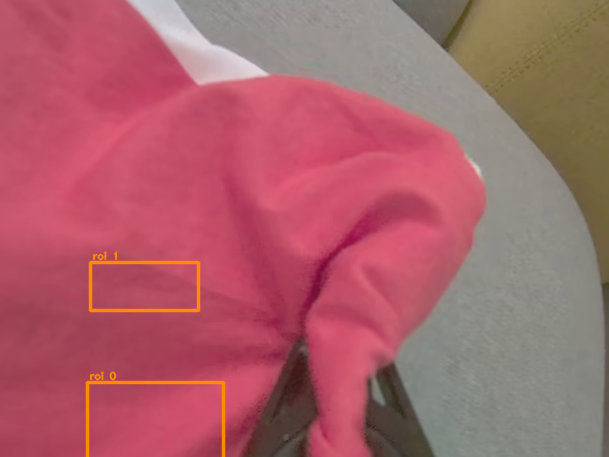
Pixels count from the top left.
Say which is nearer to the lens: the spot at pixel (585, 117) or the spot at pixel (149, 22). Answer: spot at pixel (149, 22)
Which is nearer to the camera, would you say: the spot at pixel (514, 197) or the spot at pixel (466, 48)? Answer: spot at pixel (514, 197)
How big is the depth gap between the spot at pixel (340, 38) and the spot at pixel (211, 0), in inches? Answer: 1.7
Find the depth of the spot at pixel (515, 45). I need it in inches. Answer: 16.1
